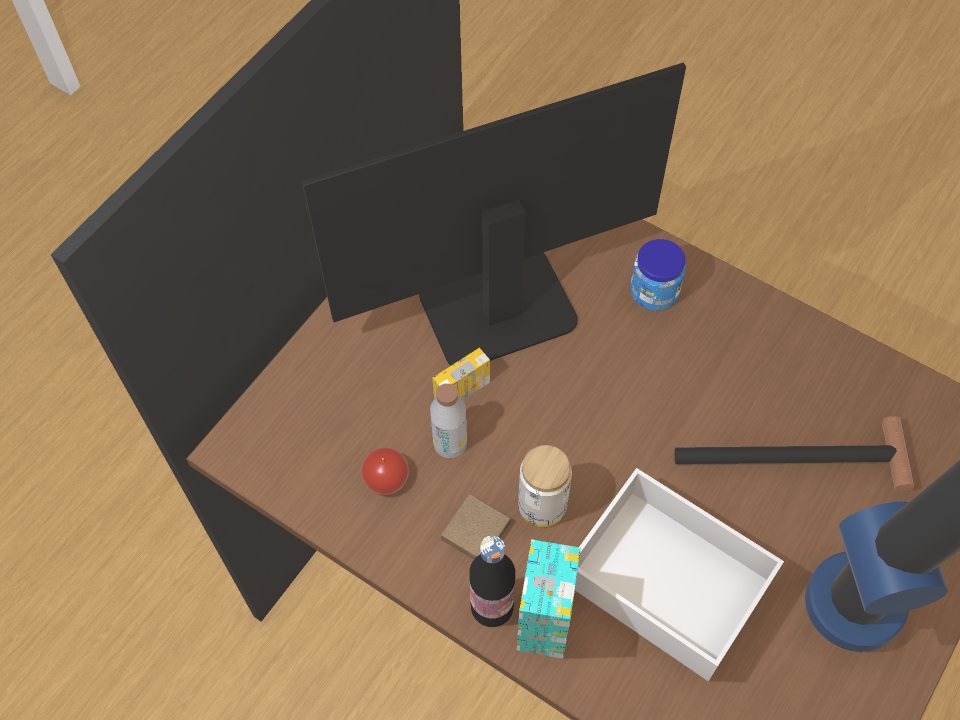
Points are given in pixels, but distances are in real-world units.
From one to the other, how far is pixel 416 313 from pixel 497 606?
0.533 meters

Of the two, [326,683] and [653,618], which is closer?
[653,618]

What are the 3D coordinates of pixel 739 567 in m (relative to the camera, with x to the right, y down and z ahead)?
(0.367, 0.294, 1.687)

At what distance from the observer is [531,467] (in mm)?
1618

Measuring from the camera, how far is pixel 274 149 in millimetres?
1607

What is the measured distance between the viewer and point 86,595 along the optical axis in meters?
2.532

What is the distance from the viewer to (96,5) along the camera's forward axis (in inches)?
133.44

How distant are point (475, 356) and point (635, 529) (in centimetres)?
34.5

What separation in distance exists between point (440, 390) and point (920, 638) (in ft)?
2.436

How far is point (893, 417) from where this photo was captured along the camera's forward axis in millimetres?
1777

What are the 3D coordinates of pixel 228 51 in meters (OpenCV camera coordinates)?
(-0.695, -0.853, 3.299)

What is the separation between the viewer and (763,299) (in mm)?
1912

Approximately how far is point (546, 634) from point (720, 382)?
51.9 cm

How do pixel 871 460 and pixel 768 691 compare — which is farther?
pixel 871 460

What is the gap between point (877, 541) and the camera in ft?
4.805

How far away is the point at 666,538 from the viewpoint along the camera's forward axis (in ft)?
5.609

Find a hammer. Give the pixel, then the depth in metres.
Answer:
(814,454), 1.750 metres

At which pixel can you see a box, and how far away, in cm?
(547, 598), 148.7 cm

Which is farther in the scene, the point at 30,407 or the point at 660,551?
the point at 30,407
